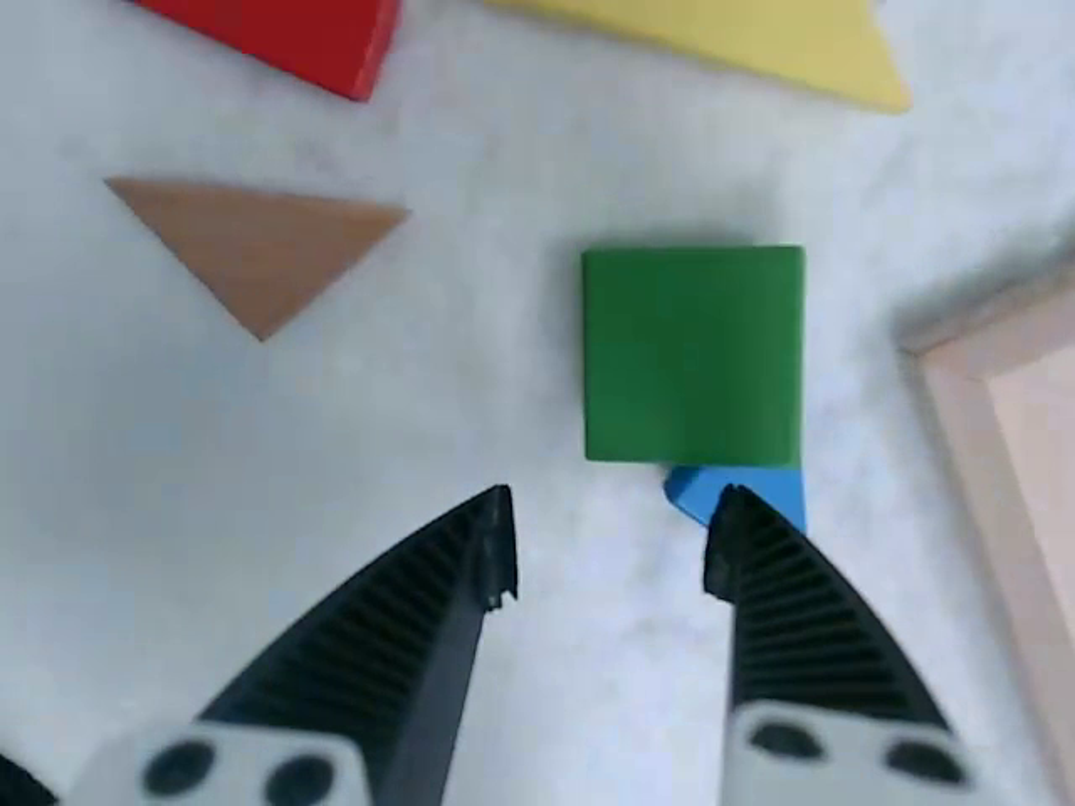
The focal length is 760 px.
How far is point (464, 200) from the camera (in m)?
0.130
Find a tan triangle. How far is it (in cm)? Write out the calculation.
Location: (251, 244)
Opposite edges: (241, 324), (256, 192)
Size in the image = sqrt((256 - 241)^2 + (324 - 192)^2) = 133 px
True size: about 2.2 cm
Depth = focal length * true size / size in the image = 760 * 2.2 / 133 = 12.6 cm
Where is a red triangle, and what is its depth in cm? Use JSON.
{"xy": [286, 34], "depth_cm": 11.3}
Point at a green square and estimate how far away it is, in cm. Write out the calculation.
Location: (691, 351)
Opposite edges: (585, 355), (800, 355)
Size in the image = 800 - 585 = 215 px
True size: about 3.5 cm
Depth = focal length * true size / size in the image = 760 * 3.5 / 215 = 12.4 cm
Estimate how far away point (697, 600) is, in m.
0.156
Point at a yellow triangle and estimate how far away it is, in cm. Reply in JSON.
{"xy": [721, 41], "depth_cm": 11.4}
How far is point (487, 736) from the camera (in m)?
0.166
